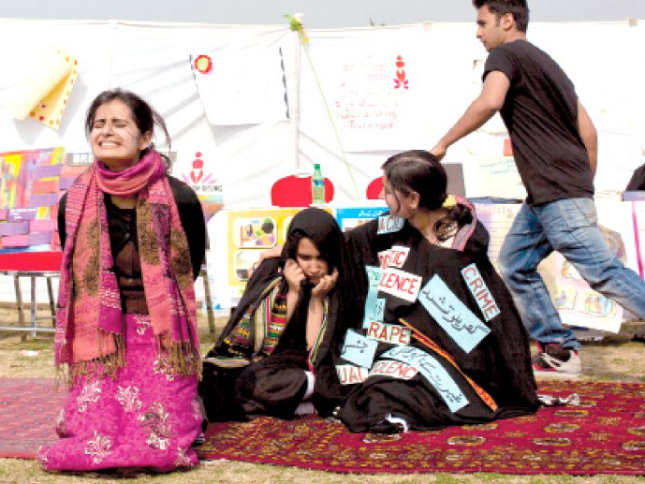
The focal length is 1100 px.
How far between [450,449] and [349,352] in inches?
33.5

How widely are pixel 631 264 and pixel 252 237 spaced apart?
230cm

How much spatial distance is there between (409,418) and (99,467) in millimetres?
1214

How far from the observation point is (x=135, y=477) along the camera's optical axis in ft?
11.3

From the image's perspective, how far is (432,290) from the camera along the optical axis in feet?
14.5

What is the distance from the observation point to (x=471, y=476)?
3301mm

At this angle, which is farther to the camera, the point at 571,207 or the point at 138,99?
the point at 571,207

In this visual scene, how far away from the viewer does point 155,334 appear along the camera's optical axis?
144 inches

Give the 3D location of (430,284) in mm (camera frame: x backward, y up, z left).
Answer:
(-4436, -170, -435)

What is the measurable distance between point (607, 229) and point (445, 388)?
9.53ft

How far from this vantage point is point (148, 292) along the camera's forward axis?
11.9ft

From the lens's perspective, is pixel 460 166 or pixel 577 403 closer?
pixel 577 403

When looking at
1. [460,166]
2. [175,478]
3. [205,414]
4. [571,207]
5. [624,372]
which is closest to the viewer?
[175,478]

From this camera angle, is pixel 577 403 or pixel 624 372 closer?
pixel 577 403

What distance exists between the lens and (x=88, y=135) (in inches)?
152

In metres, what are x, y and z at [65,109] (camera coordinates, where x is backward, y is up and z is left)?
(-8.87, 1.08, 2.08)

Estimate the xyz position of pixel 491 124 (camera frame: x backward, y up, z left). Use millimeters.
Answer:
(-8785, 935, -1346)

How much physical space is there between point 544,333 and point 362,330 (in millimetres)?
1221

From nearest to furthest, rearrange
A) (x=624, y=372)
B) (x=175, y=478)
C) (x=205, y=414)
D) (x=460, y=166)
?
(x=175, y=478)
(x=205, y=414)
(x=624, y=372)
(x=460, y=166)

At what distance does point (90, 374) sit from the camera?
3647 millimetres

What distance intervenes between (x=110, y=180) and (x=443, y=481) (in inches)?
57.9

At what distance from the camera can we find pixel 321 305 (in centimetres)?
453

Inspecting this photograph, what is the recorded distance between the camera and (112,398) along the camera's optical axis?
3621mm
